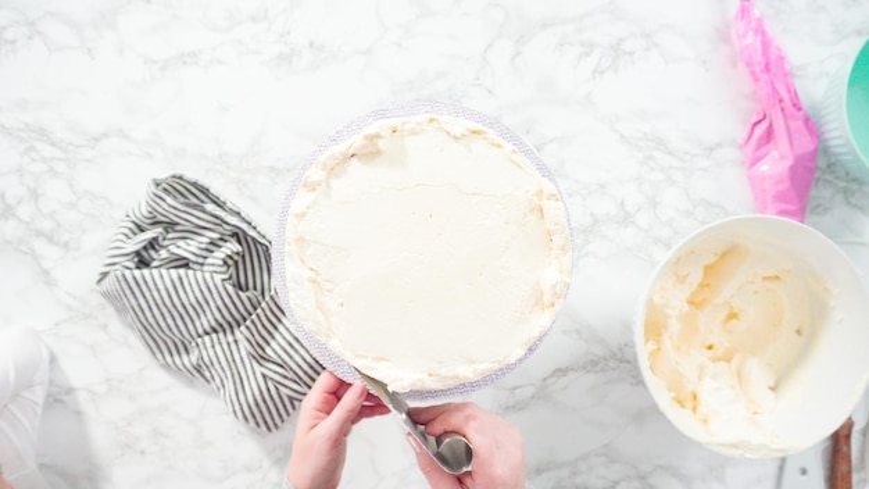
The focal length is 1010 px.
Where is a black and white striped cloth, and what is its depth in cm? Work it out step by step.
Location: (208, 300)
Edge pixels: (139, 203), (289, 414)
Size in the image = √((289 − 139)² + (414 − 203)²) = 259 px
Real size ≈ 23.3 cm
Distance = focal length × real size ÷ size in the image = 1010 × 23.3 ÷ 259 = 90.9 cm
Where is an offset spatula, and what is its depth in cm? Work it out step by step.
Location: (435, 446)
Edge pixels: (357, 371), (469, 470)
Size in the image = √((469 − 357)² + (470 − 371)²) = 149 px
Real size ≈ 11.7 cm
Distance = focal length × real size ÷ size in the image = 1010 × 11.7 ÷ 149 = 79.3 cm
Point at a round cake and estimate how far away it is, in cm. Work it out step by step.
Location: (425, 252)
Edge pixels: (286, 235), (569, 271)
Size in the image = √((569 − 286)² + (271 − 235)²) = 285 px
Real size ≈ 21.7 cm
Distance = focal length × real size ÷ size in the image = 1010 × 21.7 ÷ 285 = 76.9 cm
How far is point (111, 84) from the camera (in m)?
0.942
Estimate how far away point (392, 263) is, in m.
0.760
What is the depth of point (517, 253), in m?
0.762
